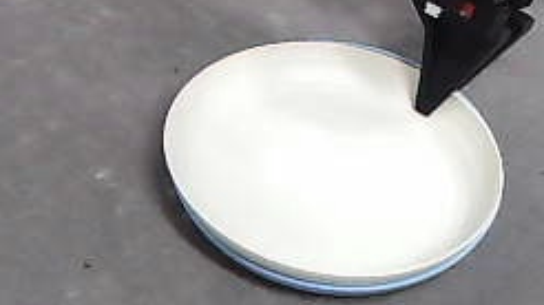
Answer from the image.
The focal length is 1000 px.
Which vertical direction in the frame gets the thin blue plate seen at 321,290 over to the white plate seen at 321,164?
Up
Is the 40 cm finger gap wide enough to fit the white plate seen at 321,164? Write 1 for yes and 0 for no.
1
